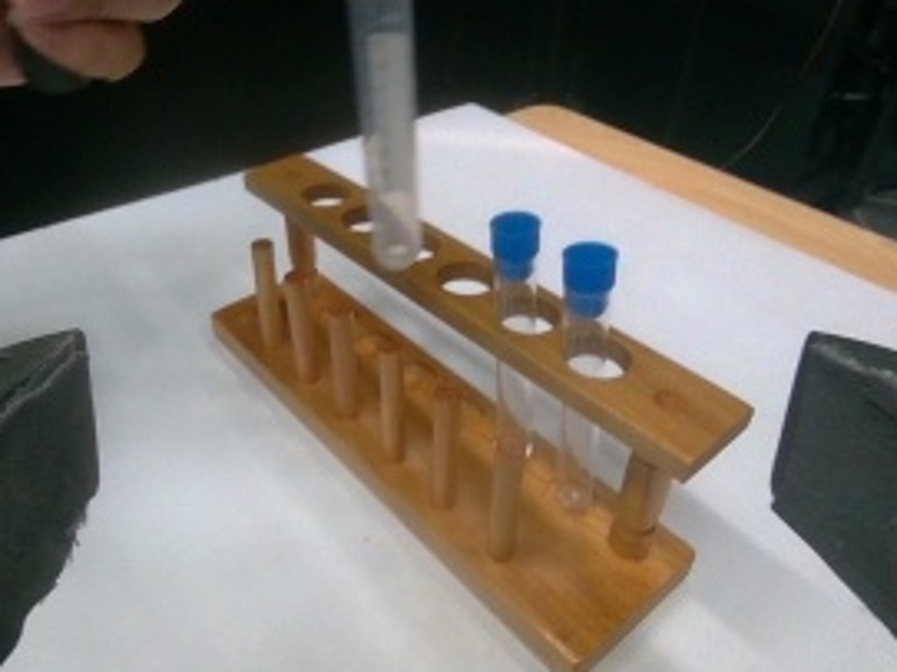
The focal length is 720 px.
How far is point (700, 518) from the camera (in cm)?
28.5
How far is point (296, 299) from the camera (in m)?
0.308
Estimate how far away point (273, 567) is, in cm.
27.3
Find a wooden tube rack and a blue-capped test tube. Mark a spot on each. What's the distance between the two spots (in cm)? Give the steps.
Wooden tube rack: pixel (392, 412), depth ~ 27.7 cm
Blue-capped test tube: pixel (587, 259), depth ~ 21.6 cm
Gap in the image plane ~ 7.7 cm
Depth gap = 27.7 - 21.6 = 6.1 cm
Straight-line distance = sqrt(gap in the image plane**2 + depth gap**2) = sqrt(7.7**2 + 6.1**2) = 9.8 cm
